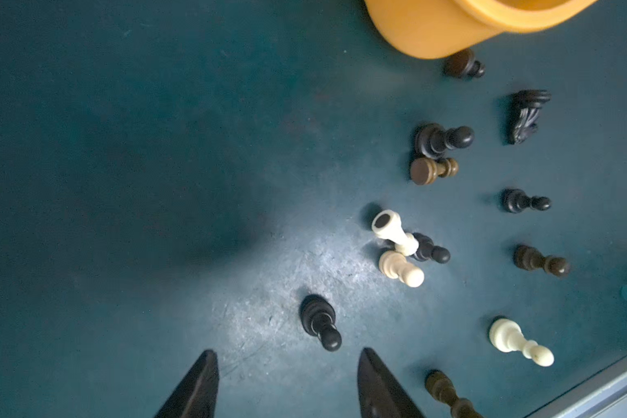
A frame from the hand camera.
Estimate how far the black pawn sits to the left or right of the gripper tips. In the left-right direction, the black pawn is displaced from the claw by 19 millimetres to the right.
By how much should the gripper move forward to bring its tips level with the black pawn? The approach depth from the fingertips to the black pawn is about 52 millimetres.
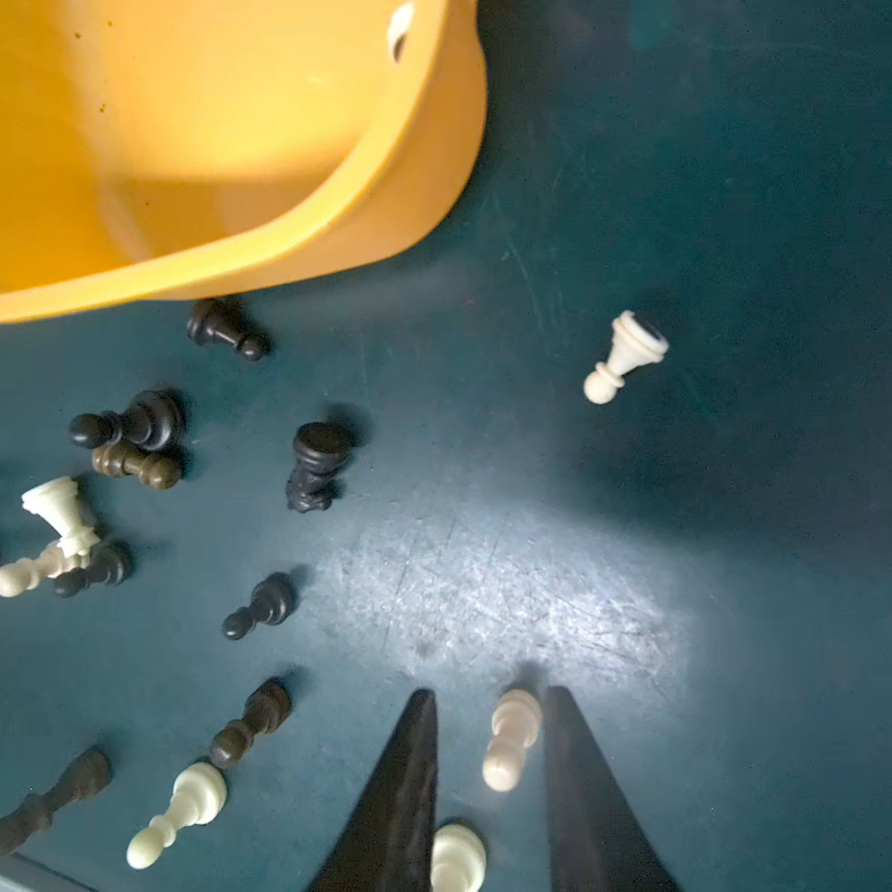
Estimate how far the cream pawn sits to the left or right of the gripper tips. In the left-right direction, the cream pawn is displaced from the claw by 12 millimetres to the right.
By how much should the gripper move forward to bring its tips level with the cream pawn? The approach depth from the fingertips to the cream pawn is about 37 millimetres.
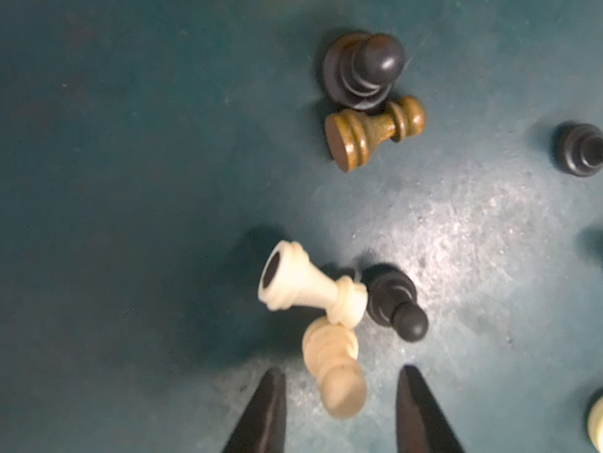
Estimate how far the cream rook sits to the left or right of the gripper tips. In the left-right direction, the cream rook is displaced from the claw by 9 millimetres to the left.
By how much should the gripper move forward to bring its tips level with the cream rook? The approach depth from the fingertips to the cream rook is about 21 millimetres.
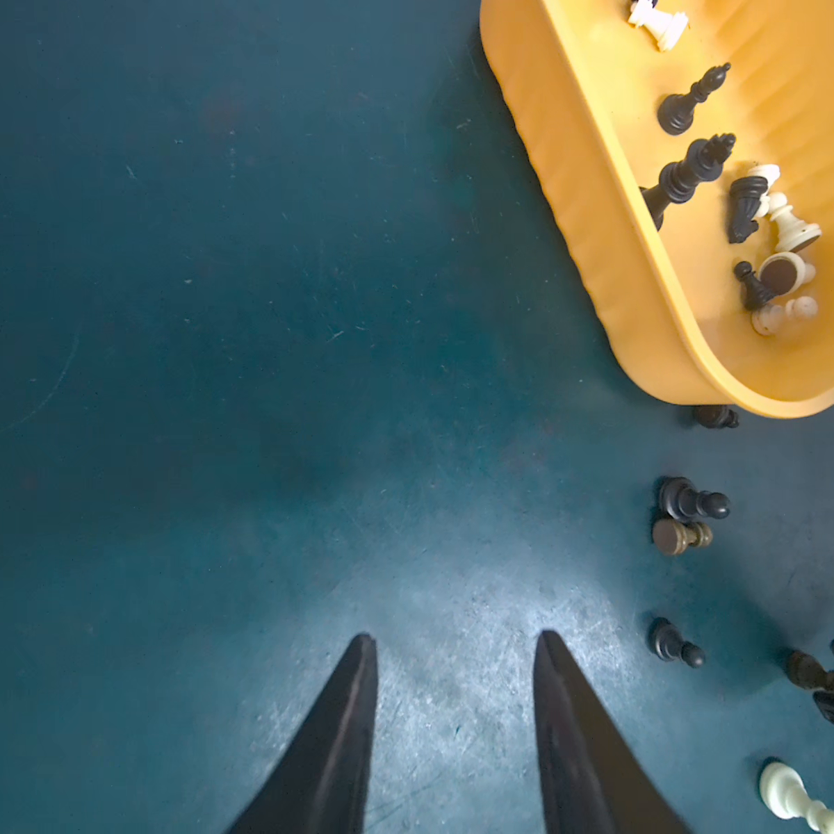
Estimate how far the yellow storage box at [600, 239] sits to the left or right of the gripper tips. In the left-right direction, the yellow storage box is displaced from the claw by 63 millimetres to the right.
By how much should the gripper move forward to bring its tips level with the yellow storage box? The approach depth from the fingertips to the yellow storage box is about 147 millimetres.
